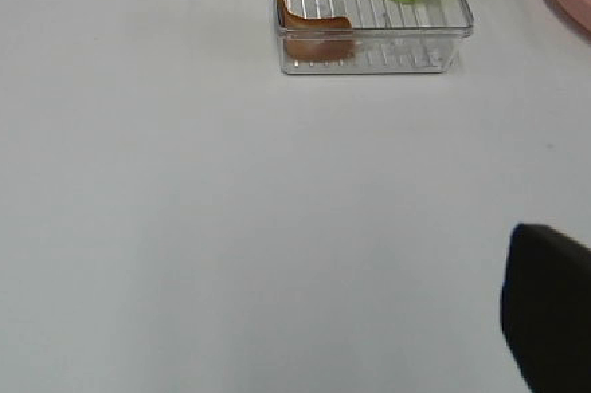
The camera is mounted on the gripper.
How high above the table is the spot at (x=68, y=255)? Its height is 0.000 m.
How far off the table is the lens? The camera is at 0.349 m.
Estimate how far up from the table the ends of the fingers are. The drop is 0.236 m.
